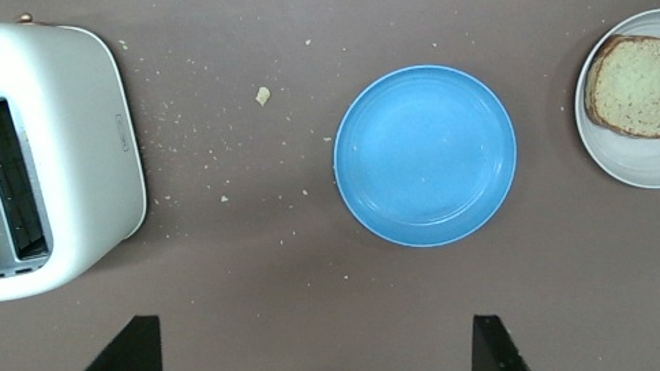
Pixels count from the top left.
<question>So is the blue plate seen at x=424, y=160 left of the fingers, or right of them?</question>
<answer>Right, judging by the image.</answer>
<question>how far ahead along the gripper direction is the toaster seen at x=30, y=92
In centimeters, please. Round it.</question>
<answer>It's 25 centimeters.</answer>
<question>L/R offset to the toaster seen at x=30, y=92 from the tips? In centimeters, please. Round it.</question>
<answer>Around 24 centimeters left.</answer>
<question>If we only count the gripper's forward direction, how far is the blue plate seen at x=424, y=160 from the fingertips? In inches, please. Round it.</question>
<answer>About 17 inches, forward only.</answer>
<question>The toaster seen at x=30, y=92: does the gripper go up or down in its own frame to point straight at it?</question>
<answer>The gripper should go up.</answer>
